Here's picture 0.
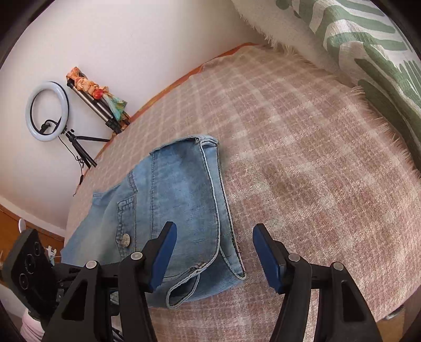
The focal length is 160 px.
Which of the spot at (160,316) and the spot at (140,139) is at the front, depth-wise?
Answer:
The spot at (160,316).
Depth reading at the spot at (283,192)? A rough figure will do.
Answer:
Around 14 cm.
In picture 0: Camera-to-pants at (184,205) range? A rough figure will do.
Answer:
Around 18 cm.
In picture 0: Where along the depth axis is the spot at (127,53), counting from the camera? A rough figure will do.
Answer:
Around 35 cm.
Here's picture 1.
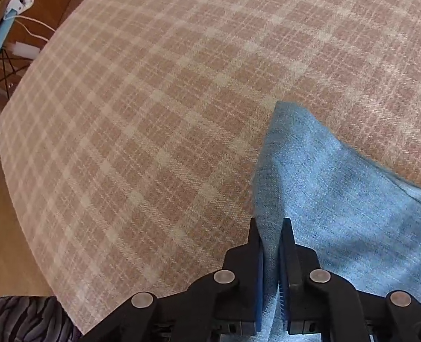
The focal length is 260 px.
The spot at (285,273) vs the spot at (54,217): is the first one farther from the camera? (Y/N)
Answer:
N.
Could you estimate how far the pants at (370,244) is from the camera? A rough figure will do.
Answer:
Around 14 cm.
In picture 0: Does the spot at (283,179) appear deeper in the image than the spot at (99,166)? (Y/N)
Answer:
N.
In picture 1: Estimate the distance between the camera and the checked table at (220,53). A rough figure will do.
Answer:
Around 22 cm.
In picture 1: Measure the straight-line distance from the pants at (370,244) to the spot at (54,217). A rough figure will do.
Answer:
Around 29 cm.
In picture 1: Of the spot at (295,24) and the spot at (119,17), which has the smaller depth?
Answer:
The spot at (295,24).
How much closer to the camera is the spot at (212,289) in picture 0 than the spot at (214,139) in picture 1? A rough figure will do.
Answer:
7 cm.
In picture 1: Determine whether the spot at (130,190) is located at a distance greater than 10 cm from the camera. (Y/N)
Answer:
Y.
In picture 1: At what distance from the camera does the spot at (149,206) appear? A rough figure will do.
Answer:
Around 21 cm.
